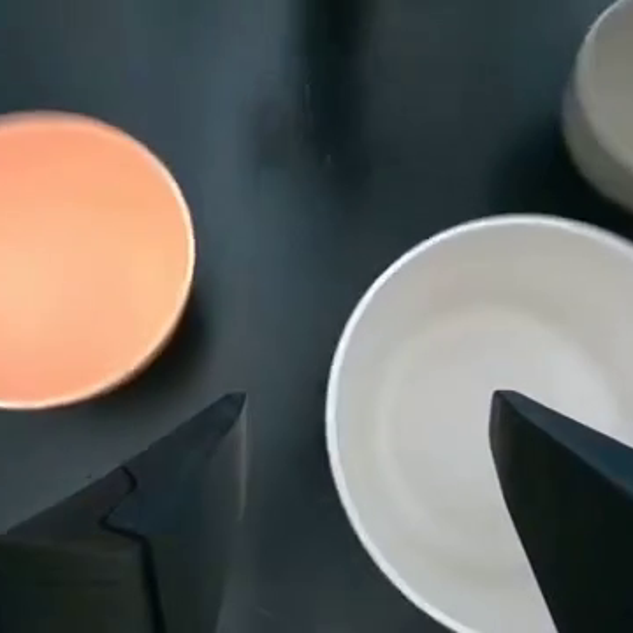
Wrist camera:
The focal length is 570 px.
distance from fingertips to the can = not in view
the coral-pink bowl along-axis distance ahead of gripper = 23 cm
